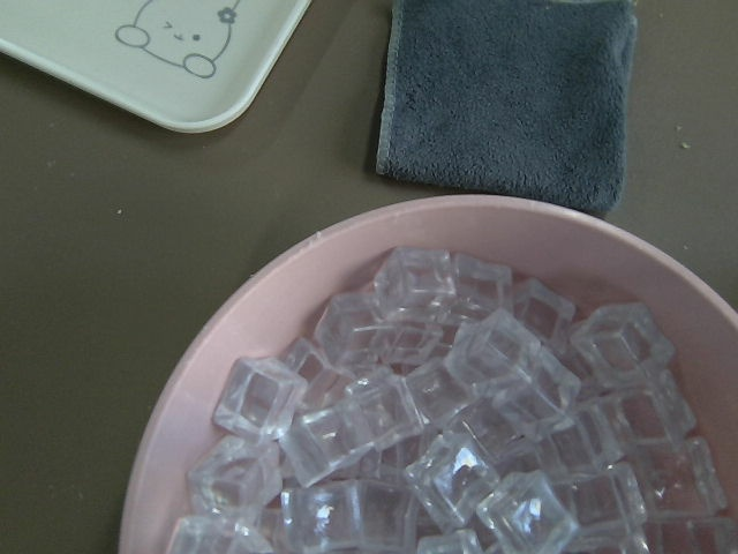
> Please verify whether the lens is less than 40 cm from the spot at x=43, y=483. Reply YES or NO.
YES.
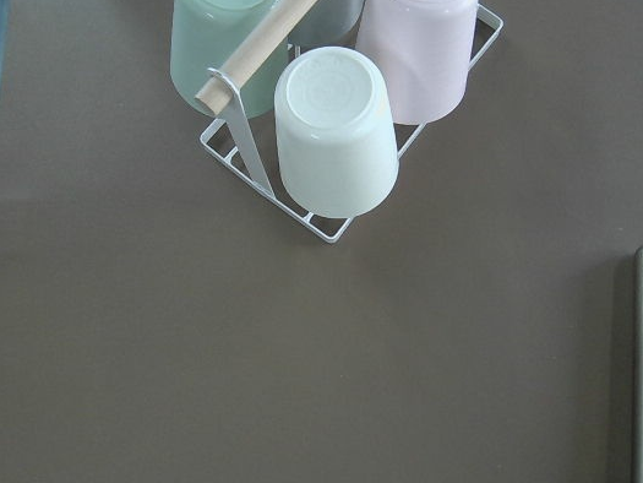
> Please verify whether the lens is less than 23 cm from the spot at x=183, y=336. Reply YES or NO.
NO.
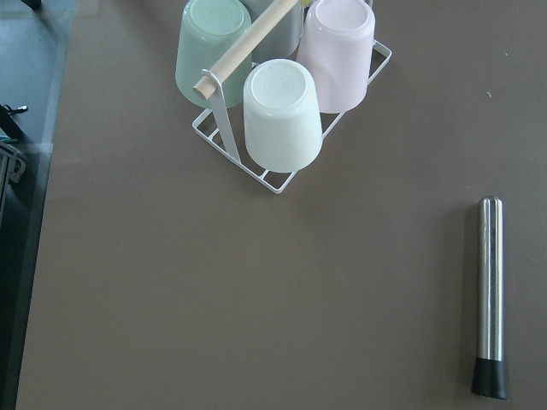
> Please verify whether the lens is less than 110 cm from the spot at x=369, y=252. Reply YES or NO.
YES.
